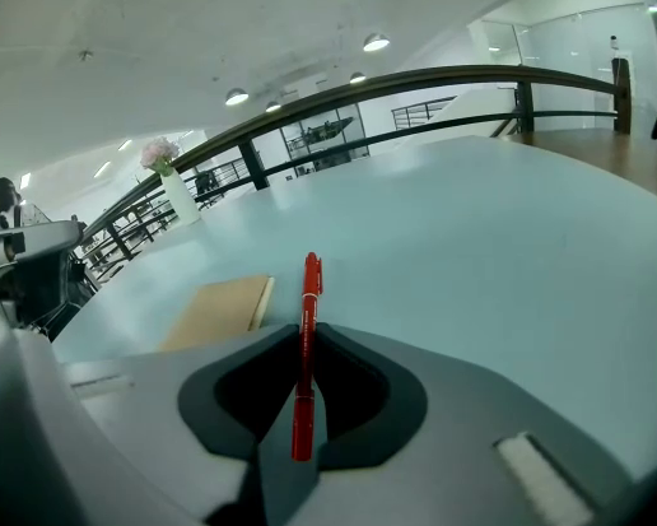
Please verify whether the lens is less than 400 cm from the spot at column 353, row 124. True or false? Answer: false
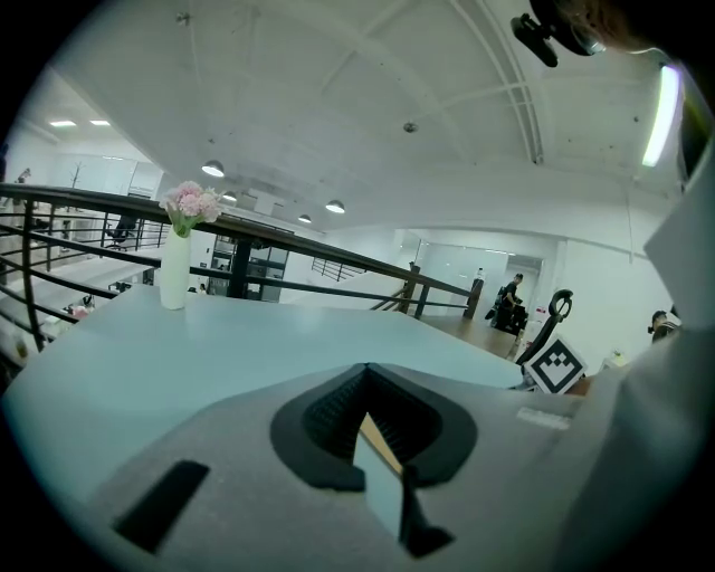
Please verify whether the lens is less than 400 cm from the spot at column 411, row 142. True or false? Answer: true
